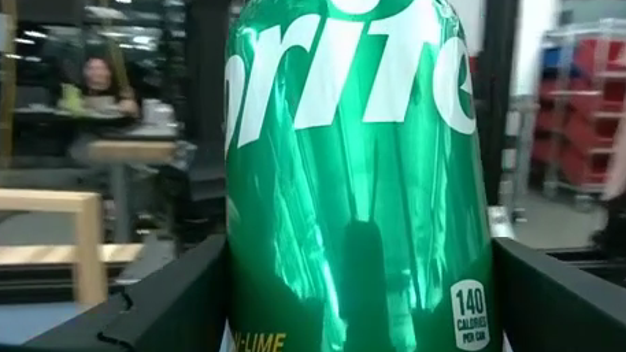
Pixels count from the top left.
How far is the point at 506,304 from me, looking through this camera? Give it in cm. 9.5 centimetres
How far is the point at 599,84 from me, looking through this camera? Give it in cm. 260.1 centimetres
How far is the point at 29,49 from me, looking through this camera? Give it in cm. 307.1 centimetres
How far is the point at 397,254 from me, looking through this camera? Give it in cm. 8.7 centimetres
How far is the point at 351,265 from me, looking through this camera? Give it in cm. 8.6 centimetres
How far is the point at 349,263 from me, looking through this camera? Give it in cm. 8.7 centimetres
